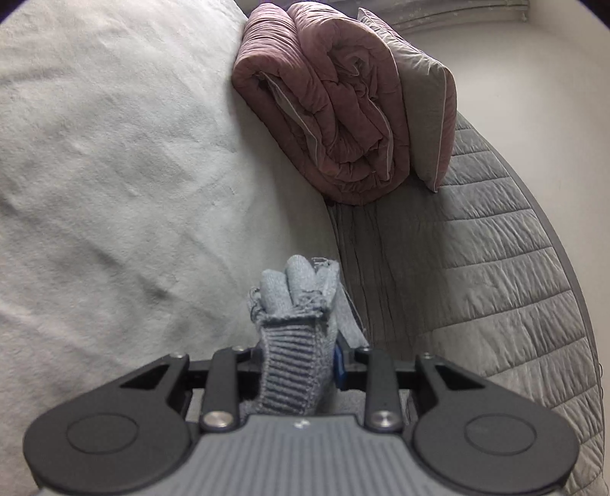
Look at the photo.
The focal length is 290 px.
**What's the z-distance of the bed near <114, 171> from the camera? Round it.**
around 16 cm

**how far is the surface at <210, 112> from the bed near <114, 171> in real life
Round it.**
around 20 cm

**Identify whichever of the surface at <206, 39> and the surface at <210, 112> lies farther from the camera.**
the surface at <206, 39>

